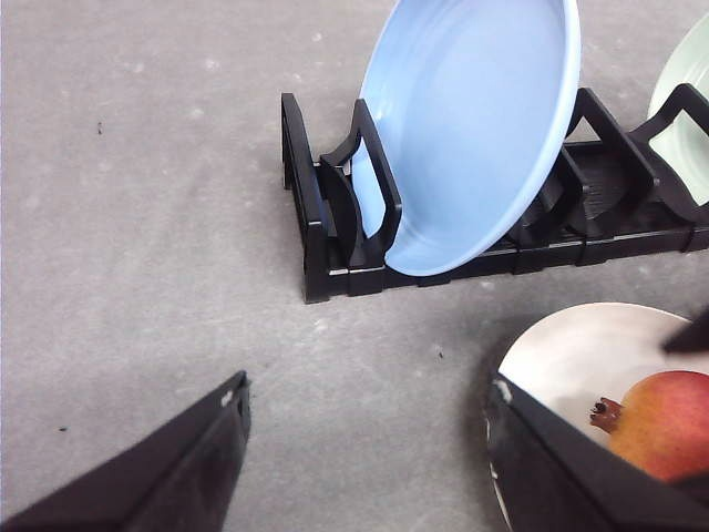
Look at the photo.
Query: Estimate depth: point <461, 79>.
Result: Looks like 33.1 cm.
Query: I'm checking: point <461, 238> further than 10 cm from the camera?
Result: yes
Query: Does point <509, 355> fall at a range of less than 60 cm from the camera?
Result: yes
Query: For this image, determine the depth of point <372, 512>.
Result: Estimated at 26.5 cm.
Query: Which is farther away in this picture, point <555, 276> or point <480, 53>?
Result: Point <555, 276> is deeper.
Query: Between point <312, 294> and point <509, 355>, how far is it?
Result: Roughly 12.9 cm.
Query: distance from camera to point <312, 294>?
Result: 33.1 cm.
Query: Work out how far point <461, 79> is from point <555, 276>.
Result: Around 15.8 cm.
